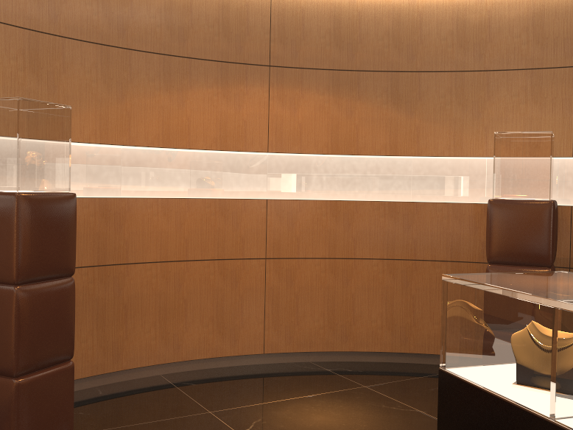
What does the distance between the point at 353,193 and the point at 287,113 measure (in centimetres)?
92

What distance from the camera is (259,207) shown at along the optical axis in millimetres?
5628

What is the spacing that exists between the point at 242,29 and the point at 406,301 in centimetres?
277

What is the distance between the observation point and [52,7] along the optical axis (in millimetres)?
4516

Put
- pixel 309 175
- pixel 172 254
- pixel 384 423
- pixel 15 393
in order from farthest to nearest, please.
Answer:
pixel 309 175
pixel 172 254
pixel 384 423
pixel 15 393

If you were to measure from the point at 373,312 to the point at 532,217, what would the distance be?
1697 millimetres

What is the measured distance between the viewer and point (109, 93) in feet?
16.0

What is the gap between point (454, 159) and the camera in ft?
18.9

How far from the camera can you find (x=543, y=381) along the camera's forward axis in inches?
82.4

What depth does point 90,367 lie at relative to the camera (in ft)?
16.0

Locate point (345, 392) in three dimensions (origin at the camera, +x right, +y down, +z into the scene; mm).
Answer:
(444, 1353, 5021)

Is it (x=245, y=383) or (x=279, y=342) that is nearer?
(x=245, y=383)

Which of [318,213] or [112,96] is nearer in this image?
[112,96]

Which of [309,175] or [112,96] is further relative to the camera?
[309,175]

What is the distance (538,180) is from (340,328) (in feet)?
6.95

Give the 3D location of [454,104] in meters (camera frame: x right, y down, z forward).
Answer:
(1.46, -0.97, 5.74)

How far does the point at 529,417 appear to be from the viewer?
7.02 ft

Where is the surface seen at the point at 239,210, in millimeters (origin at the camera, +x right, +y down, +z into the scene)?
(-400, -35, 5564)

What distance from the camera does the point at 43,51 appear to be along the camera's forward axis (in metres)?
4.48

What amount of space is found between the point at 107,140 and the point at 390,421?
287 centimetres

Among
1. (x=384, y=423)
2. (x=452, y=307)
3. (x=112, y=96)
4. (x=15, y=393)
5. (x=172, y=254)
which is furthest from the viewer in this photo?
(x=172, y=254)

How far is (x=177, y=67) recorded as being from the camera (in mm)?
5238

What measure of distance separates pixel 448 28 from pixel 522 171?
63.1 inches
